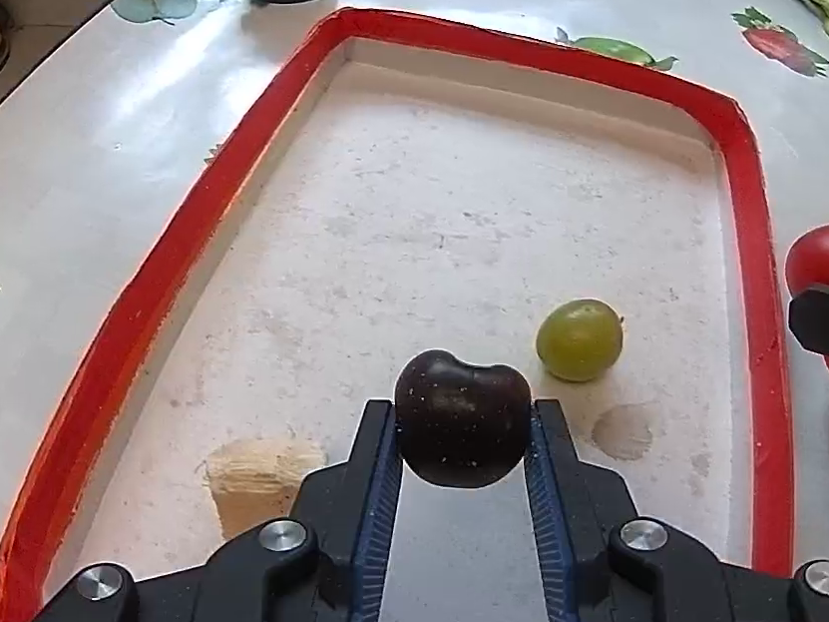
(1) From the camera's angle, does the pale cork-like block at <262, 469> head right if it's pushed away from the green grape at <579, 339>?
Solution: no
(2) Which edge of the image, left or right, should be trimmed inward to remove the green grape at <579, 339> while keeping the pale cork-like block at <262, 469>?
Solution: right
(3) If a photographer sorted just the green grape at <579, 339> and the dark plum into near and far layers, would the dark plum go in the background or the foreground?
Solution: the foreground
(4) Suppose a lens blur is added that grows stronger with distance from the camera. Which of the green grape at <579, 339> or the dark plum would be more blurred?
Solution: the green grape
